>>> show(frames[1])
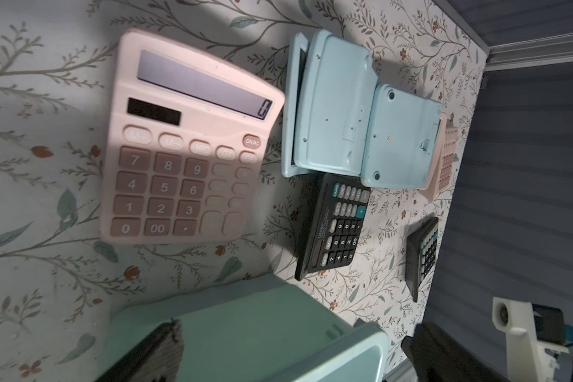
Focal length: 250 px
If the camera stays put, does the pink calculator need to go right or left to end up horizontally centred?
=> right
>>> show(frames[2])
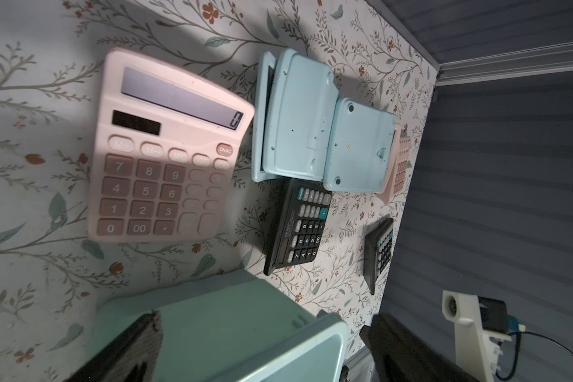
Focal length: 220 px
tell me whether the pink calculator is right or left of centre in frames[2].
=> left
